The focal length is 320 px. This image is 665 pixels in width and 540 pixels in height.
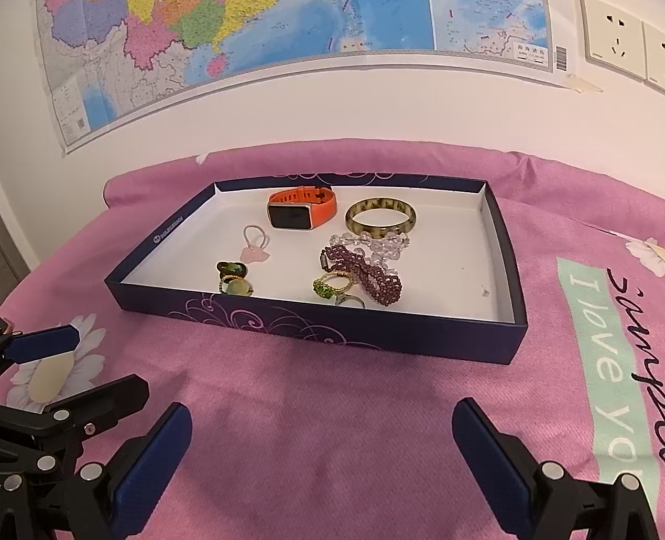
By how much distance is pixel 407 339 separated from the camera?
6.36 inches

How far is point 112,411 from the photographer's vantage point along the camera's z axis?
9.8 cm

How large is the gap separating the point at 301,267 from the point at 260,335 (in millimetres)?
69

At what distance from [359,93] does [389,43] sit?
0.248ft

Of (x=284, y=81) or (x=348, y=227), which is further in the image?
(x=284, y=81)

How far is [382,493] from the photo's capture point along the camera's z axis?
0.110 m

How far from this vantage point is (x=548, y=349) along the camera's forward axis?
0.155m

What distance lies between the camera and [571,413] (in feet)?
0.395

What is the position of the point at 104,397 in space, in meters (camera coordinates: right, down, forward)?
(-0.097, 0.050, 0.102)

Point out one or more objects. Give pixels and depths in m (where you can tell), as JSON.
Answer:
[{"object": "pink charm", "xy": [256, 246], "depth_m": 0.271}, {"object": "orange smartwatch", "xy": [301, 208], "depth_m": 0.276}, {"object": "dark blue tray", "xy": [319, 327], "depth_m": 0.174}, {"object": "map", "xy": [266, 11]}, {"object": "purple bead bracelet", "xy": [365, 273]}, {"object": "brown-green bangle", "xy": [380, 217]}]

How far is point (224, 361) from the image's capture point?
180 millimetres

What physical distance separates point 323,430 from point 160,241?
0.786 ft

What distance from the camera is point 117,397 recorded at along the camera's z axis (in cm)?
10.8

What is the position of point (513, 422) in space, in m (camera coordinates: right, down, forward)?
(0.089, 0.070, 0.125)

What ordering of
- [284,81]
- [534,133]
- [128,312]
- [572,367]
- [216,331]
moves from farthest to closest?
[284,81] → [534,133] → [128,312] → [216,331] → [572,367]

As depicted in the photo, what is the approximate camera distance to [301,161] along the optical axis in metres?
0.394

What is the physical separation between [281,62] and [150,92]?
9.42 inches

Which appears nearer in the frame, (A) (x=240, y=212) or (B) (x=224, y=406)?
(B) (x=224, y=406)
